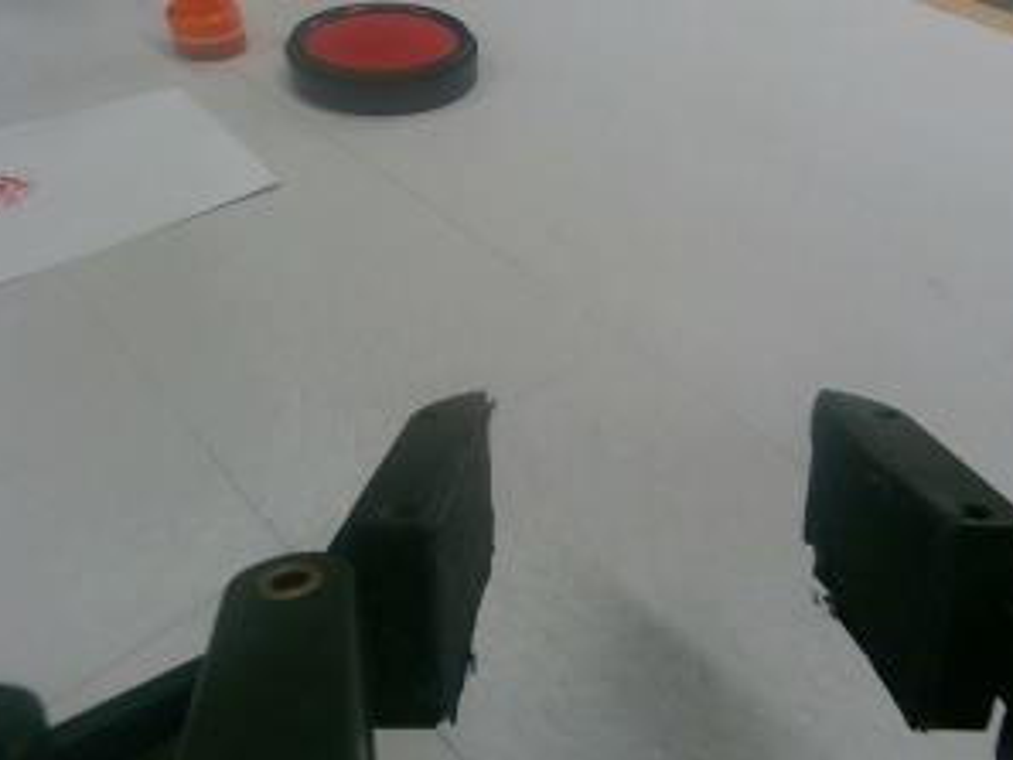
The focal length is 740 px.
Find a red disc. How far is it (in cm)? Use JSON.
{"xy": [373, 42], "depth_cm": 27.0}
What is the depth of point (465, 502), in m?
0.086
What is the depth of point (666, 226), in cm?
22.2
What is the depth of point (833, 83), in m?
0.298
